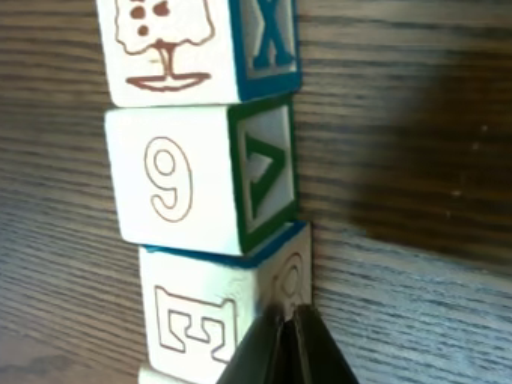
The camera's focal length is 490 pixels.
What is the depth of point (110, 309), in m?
0.16
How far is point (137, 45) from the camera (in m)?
0.09
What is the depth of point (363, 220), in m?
0.12
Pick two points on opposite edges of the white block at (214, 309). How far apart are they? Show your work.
True size ≈ 3.9 cm
Edge pixels: (146, 321), (311, 294)
Size in pixels = √((311 - 146)² + (321 - 294)²) = 167 px
